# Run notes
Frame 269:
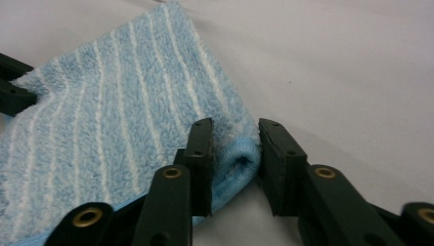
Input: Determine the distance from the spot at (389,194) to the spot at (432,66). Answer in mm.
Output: Roughly 75 mm
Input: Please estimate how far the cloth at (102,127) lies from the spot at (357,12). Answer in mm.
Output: Roughly 176 mm
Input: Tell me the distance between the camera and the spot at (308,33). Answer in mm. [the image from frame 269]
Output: Roughly 149 mm
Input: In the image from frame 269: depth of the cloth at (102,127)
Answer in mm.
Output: Roughly 122 mm
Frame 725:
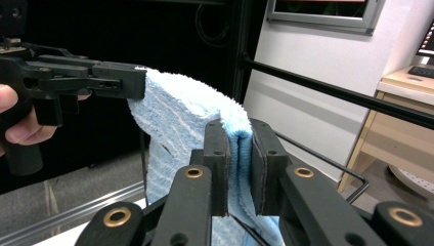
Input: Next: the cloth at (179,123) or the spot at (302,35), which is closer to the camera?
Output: The cloth at (179,123)
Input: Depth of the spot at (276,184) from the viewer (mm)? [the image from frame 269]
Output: Roughly 73 mm
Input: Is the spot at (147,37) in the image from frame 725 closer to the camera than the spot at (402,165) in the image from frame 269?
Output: No
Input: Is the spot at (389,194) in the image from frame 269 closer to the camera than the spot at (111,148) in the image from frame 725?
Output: Yes
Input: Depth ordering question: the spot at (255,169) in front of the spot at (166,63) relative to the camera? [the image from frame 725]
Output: Yes
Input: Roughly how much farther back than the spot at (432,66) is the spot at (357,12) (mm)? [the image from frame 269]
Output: Roughly 33 mm
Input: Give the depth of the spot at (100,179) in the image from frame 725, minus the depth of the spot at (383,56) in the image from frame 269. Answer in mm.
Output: 1244 mm
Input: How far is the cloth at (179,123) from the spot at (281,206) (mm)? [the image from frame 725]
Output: Roughly 106 mm
